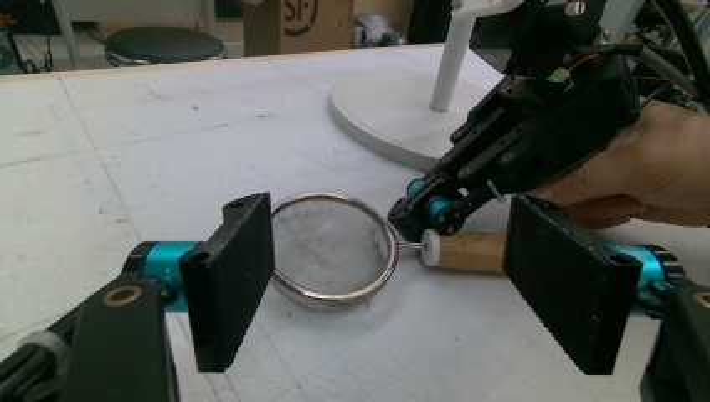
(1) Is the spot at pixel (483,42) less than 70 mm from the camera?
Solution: No
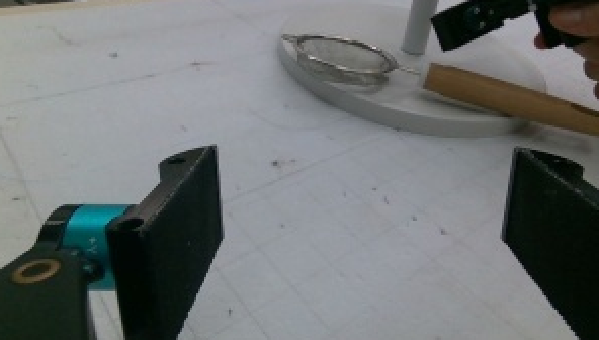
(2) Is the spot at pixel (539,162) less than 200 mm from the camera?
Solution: Yes
